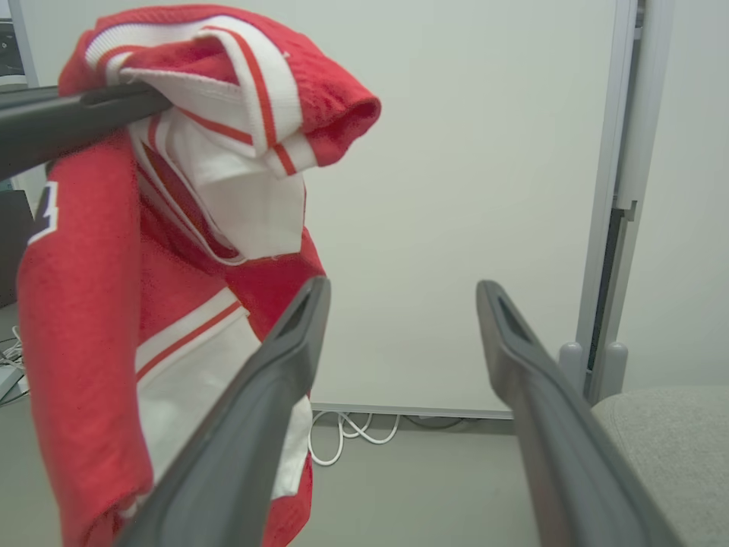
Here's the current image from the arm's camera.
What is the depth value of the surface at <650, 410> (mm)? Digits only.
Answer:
341
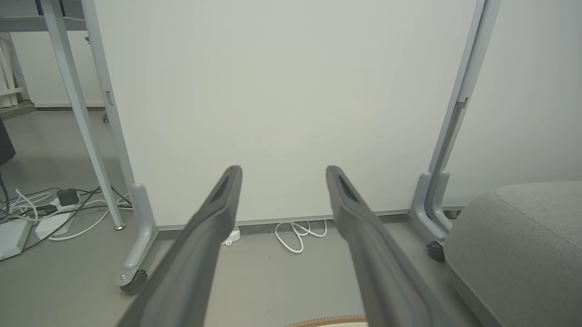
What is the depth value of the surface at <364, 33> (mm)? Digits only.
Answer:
575
